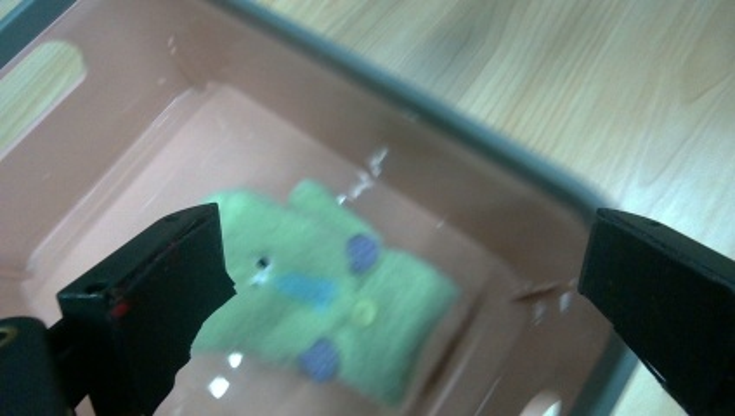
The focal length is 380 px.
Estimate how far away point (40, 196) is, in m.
0.210
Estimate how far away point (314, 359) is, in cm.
15.0
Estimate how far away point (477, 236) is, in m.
0.191
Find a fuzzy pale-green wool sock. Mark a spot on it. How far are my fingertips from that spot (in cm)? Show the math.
Where the fingertips would meet: at (399, 233), depth ≈ 11.4 cm
Fuzzy pale-green wool sock: at (333, 314), depth ≈ 15.2 cm
Forward = object depth - fingertip depth = 15.2 - 11.4 = 3.8 cm
Right of the fingertips ≈ -2.3 cm
Down from the fingertips ≈ 3.6 cm
Straight-line distance = sqrt(forward^2 + right^2 + down^2) = sqrt(3.8^2 + (-2.3)^2 + 3.6^2) = 5.7 cm
